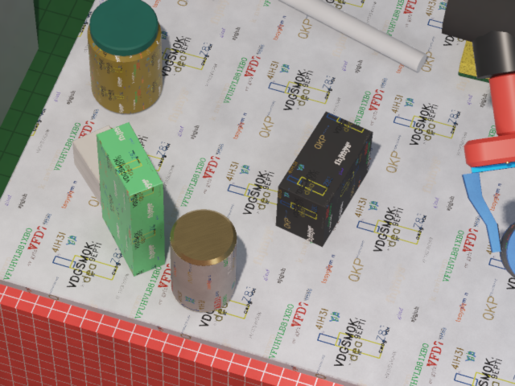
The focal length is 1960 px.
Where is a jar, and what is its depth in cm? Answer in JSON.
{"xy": [125, 55], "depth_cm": 229.3}
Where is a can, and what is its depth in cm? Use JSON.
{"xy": [203, 260], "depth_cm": 214.9}
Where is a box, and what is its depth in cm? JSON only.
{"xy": [131, 199], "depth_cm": 212.7}
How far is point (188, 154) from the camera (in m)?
2.359
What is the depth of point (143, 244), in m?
2.214
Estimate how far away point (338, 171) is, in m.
2.248
